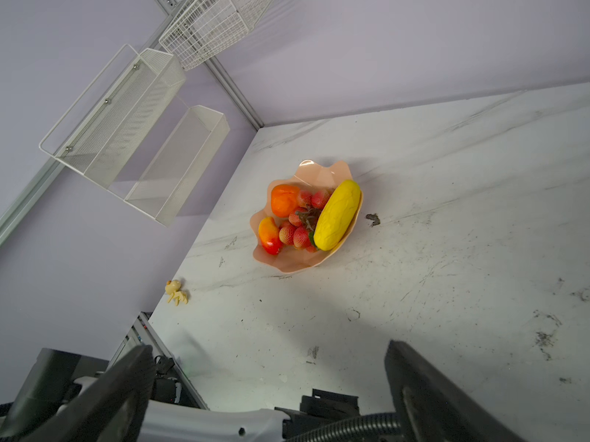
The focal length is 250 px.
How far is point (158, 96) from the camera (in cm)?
58.8
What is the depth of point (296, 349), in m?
0.43
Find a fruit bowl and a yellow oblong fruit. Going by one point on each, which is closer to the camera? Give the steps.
Fruit bowl: at (313, 175), depth ≈ 56.2 cm
Yellow oblong fruit: at (341, 207), depth ≈ 40.9 cm
Compare the depths: 40.9 < 56.2
Closer to the camera: yellow oblong fruit
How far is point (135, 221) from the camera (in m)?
0.73
